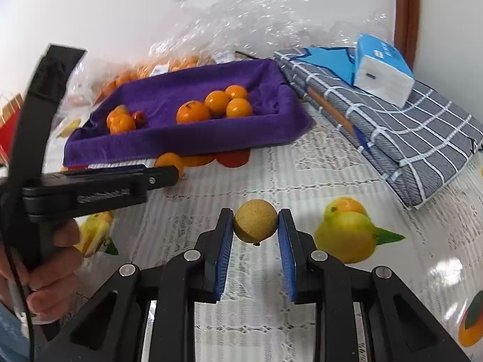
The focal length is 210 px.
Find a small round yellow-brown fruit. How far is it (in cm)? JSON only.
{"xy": [255, 220], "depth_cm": 10.6}
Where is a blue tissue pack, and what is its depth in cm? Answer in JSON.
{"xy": [382, 73], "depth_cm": 24.3}
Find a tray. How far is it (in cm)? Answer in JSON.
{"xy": [189, 140], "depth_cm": 22.7}
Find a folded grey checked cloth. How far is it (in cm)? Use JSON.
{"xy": [407, 140], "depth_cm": 19.3}
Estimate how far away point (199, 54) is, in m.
0.439
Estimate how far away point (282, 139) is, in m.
0.230
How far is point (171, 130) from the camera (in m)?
0.222
